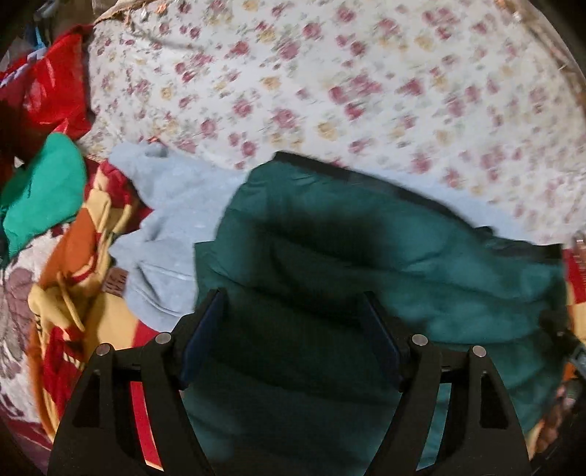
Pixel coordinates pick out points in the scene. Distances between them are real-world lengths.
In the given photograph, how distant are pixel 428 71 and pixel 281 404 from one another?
1.279 feet

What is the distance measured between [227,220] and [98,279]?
0.212m

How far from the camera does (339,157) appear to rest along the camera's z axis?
0.273 m

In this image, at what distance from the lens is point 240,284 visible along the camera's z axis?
0.131m

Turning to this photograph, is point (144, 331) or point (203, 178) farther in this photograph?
point (203, 178)

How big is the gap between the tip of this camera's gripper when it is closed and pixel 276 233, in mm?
41

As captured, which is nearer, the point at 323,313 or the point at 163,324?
the point at 323,313

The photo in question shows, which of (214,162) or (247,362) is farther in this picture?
(214,162)

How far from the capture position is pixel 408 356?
64mm

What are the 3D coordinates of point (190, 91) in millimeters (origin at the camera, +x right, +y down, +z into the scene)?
(-149, -222, 261)

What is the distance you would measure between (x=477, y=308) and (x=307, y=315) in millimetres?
119

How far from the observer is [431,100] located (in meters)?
0.223

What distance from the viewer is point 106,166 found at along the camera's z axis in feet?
0.755

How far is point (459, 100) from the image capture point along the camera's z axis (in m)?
0.212

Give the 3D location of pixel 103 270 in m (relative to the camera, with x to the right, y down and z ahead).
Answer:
(-0.236, 0.039, 0.211)

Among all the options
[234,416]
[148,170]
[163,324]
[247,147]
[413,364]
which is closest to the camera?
[413,364]

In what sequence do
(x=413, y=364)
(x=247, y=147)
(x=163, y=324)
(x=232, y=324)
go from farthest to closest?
(x=247, y=147) > (x=163, y=324) > (x=232, y=324) > (x=413, y=364)

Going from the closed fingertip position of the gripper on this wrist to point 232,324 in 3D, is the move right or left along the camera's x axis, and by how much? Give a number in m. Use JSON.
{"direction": "left", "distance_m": 0.031}

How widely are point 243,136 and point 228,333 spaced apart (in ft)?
0.833

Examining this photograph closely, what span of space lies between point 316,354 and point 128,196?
0.996ft

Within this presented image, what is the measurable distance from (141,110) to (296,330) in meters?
0.391

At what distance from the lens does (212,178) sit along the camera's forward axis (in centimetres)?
25.4

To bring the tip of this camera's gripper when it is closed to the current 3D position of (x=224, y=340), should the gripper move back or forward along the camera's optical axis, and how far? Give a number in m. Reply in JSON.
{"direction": "back", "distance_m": 0.021}

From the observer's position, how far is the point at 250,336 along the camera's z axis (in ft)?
0.366

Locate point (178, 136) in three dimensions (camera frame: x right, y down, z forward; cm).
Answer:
(-16.5, -15.2, 27.9)

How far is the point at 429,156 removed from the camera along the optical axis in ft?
0.844

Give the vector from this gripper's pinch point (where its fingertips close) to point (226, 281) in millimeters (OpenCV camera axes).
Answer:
(-38, -9, 2)
